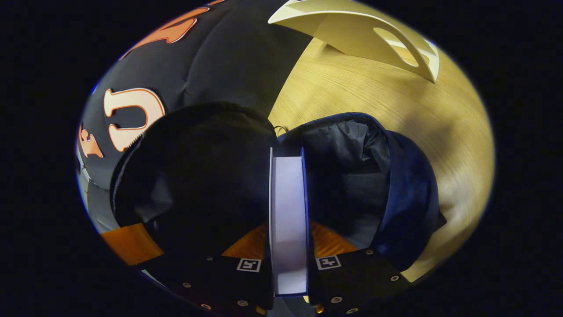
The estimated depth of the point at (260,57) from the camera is 29.8 cm.
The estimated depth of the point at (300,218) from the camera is 10.0 cm.
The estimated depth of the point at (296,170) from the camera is 12.2 cm.
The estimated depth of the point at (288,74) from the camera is 39.7 cm.
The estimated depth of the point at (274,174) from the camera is 12.0 cm.
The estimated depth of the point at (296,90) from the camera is 36.6 cm.
